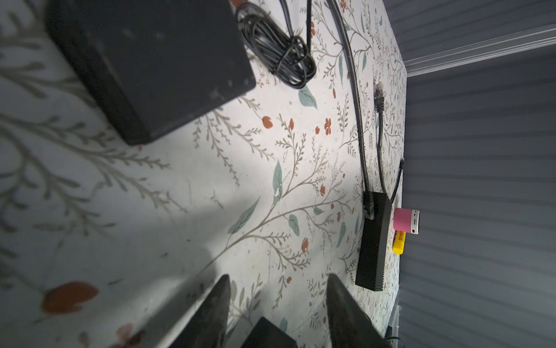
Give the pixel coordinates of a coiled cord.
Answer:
[276,54]

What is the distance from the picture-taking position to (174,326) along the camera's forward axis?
0.086 meters

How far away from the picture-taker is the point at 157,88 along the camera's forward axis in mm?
54

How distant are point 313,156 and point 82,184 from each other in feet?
0.493

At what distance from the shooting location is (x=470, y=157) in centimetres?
59.3

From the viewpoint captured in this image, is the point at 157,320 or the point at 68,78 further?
the point at 157,320

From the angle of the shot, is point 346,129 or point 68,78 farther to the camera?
point 346,129

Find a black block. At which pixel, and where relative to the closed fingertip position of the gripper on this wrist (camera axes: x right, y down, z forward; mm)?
(151, 60), offset (-33, -79, -42)

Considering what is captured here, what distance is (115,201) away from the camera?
6.8 cm

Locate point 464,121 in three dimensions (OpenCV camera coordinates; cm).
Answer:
(57.3, -15.0, 59.9)

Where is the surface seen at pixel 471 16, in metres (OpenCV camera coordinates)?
(0.446, -0.339, 0.448)

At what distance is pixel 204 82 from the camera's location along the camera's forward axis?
0.065m

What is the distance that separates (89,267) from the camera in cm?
6.4

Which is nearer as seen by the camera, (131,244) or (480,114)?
(131,244)

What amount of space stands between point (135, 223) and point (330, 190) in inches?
6.94

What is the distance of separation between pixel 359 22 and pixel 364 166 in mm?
182

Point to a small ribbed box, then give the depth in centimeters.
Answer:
(374, 241), 30.2 centimeters

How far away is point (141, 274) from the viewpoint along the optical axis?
0.075 m

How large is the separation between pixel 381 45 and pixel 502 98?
18.87 inches

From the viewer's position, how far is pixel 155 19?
5.3cm
